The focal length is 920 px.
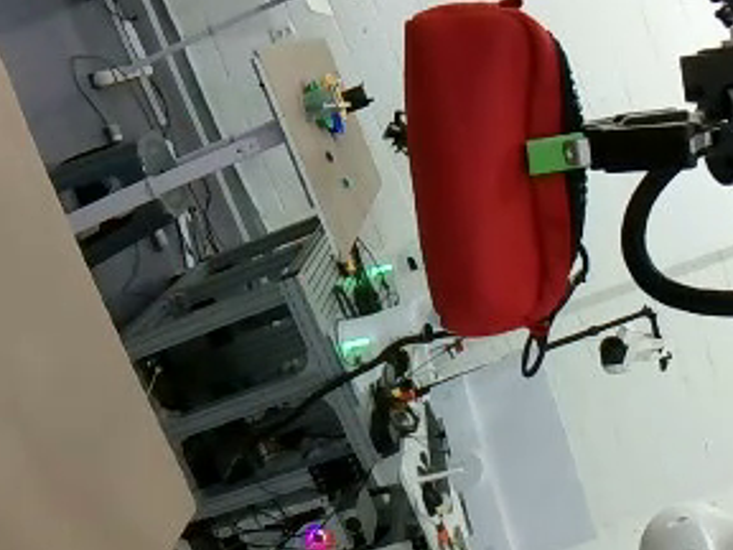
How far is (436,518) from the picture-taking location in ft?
8.638

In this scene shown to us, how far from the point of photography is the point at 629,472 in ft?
13.944

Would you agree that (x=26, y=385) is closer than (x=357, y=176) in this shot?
Yes

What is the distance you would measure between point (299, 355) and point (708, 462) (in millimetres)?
2392

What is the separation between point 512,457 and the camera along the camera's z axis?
2.935 meters

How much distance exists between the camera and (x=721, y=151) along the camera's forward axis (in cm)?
54.7

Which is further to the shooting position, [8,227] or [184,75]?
[184,75]

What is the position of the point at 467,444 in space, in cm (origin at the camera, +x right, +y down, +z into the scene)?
(32.7, 54.7, 295.8)

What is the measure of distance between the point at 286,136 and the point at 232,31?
78.88 inches

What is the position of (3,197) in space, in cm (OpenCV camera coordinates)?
(-36.8, -8.4, 89.3)

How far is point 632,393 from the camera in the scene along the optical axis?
13.636 feet

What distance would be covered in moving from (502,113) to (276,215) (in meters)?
3.611

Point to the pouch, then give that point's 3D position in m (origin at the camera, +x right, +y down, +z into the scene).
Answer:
[489, 166], at (0.073, -0.065, 0.547)

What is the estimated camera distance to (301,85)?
2.544m

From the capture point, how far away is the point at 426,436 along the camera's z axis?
9.454ft

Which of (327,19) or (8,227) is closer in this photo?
(8,227)

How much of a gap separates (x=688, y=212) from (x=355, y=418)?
207.6 cm

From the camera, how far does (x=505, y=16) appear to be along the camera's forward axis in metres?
0.537
